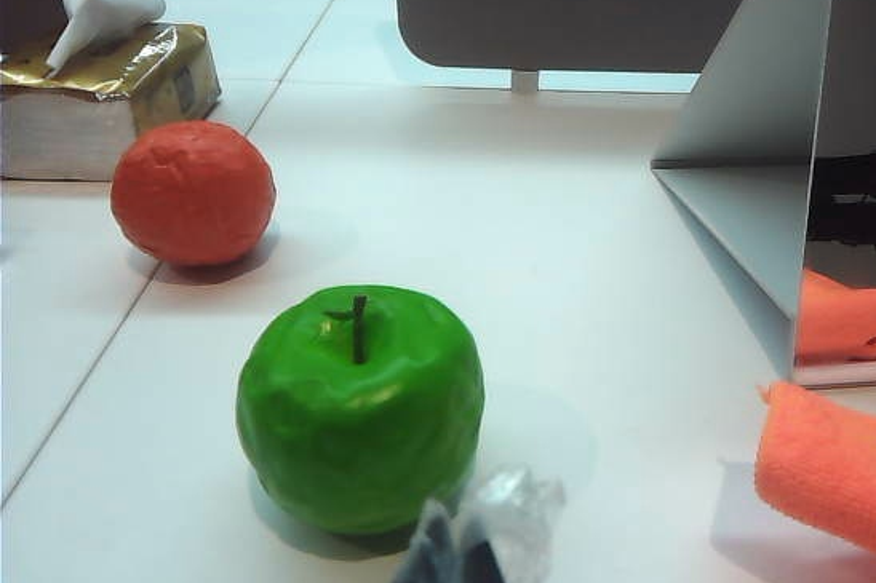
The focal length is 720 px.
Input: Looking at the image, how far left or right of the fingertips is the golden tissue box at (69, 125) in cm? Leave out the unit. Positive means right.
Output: -26.2
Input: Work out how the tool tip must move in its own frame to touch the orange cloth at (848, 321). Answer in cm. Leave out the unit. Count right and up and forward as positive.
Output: [14.2, -9.0, 18.9]
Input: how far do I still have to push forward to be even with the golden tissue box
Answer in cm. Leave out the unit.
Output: 34.6
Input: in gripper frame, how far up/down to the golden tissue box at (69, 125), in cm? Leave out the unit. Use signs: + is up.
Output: -6.0
